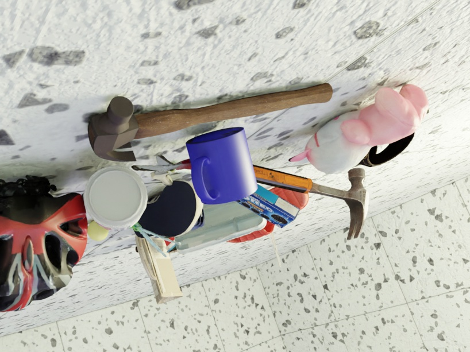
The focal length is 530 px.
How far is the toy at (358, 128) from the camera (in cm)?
84.7
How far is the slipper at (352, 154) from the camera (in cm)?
100.4
